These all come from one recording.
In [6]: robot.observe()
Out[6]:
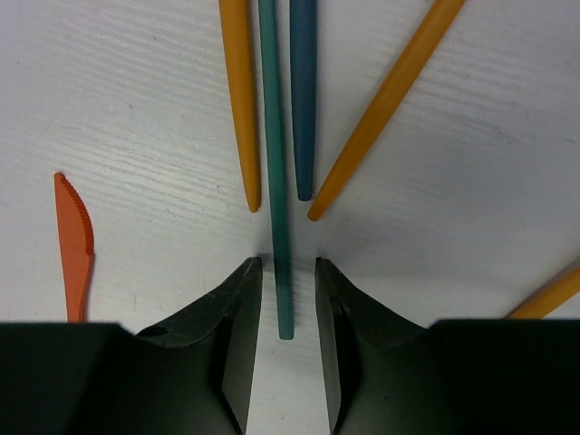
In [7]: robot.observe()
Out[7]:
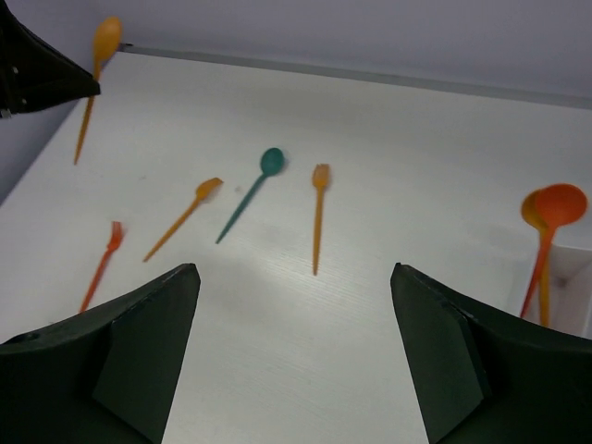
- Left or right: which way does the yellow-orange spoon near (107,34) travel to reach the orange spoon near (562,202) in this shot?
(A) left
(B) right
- B
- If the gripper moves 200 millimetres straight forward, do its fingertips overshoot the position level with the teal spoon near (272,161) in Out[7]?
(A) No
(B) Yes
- A
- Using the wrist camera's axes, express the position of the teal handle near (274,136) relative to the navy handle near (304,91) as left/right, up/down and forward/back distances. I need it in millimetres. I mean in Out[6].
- 10 millimetres to the left / 13 millimetres down / 8 millimetres forward.
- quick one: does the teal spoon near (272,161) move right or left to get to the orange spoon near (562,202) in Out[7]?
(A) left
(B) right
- B
